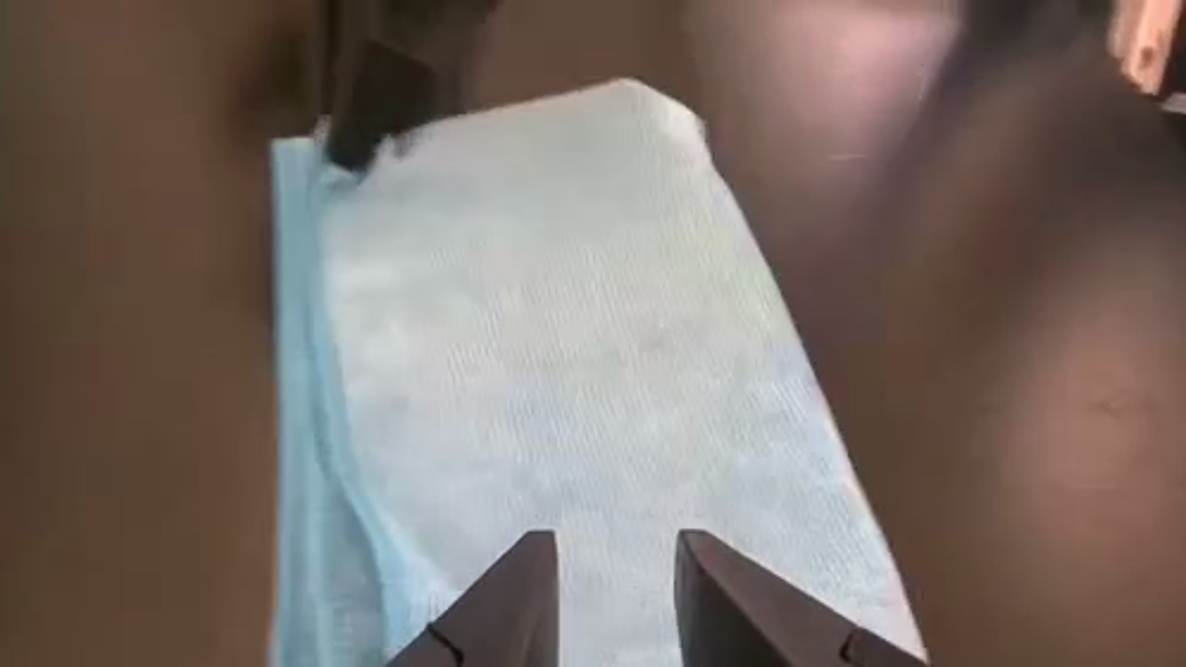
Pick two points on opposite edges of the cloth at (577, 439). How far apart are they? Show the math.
Real span ≈ 16.5 cm
Edges: (282, 491), (819, 397)
Apparent span = √((819 − 282)² + (491 − 397)²) = 545 px
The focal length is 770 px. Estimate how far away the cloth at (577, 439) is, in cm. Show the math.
Depth = focal length × real span ÷ apparent span = 770 × 16.5 ÷ 545 = 23.3 cm
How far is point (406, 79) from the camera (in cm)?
22.2
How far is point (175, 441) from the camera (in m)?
0.199
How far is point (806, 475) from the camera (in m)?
0.231
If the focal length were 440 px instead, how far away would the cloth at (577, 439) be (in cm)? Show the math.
Depth = focal length × real span ÷ apparent span = 440 × 16.5 ÷ 545 = 13.3 cm
